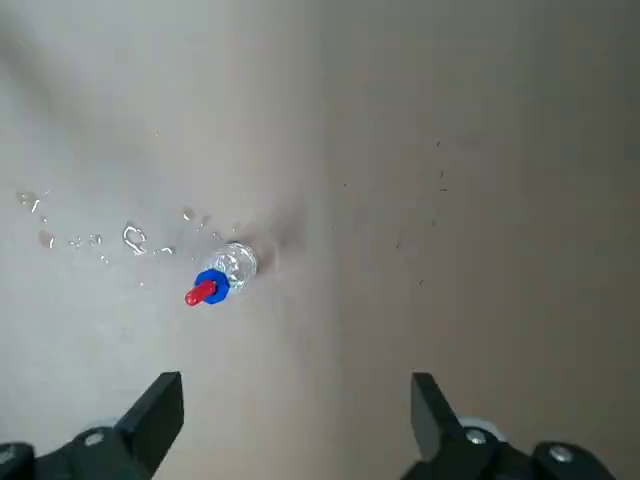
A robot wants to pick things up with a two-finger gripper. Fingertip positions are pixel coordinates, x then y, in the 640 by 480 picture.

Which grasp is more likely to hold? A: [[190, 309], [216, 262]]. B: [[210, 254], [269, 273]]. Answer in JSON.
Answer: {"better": "A", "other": "misses"}

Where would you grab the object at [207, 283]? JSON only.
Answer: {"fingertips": [[176, 300], [235, 278]]}

